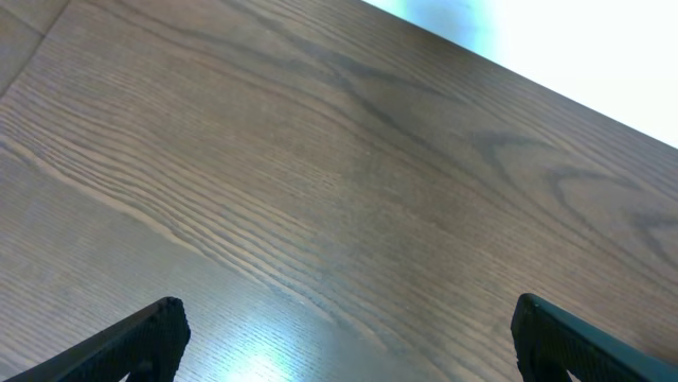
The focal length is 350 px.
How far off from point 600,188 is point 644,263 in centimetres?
9.6

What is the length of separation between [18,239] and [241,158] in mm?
256

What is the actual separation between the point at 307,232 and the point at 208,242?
0.360ft

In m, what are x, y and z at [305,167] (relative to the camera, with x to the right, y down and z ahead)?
(-0.041, -0.028, 0.395)

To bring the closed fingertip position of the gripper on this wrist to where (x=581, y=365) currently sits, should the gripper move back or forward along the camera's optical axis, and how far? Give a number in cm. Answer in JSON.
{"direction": "back", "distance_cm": 2.7}

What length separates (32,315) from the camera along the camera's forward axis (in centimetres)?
36.0

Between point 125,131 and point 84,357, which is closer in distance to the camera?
point 84,357

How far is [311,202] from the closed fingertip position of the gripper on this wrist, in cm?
29.5

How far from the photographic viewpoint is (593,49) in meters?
0.336

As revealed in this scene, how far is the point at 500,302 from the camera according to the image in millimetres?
376

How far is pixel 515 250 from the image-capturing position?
38.5 centimetres

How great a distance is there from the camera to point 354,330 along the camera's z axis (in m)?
0.367

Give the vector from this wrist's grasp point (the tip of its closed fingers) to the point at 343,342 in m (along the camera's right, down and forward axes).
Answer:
(0.003, 0.126, 0.269)

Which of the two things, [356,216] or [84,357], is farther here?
[356,216]

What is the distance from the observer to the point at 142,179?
38.7 centimetres

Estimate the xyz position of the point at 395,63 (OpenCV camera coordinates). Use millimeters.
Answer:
(66, -157, 418)

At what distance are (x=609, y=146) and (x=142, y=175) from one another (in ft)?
1.802

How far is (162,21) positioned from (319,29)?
0.193 metres

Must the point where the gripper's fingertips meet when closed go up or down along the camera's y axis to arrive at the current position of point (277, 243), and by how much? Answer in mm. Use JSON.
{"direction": "down", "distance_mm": 23}

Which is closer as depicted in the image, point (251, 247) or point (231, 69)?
point (251, 247)

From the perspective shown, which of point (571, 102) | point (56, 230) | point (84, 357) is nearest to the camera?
point (84, 357)

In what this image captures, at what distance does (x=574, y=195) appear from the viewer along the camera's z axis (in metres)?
0.398

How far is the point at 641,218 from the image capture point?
0.396m

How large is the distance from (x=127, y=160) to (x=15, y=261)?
0.157 m

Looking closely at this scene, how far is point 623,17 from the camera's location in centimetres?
29.4

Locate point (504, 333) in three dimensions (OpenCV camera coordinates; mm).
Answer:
(177, 154, 370)

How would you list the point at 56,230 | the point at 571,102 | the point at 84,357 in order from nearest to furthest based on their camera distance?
the point at 84,357, the point at 56,230, the point at 571,102
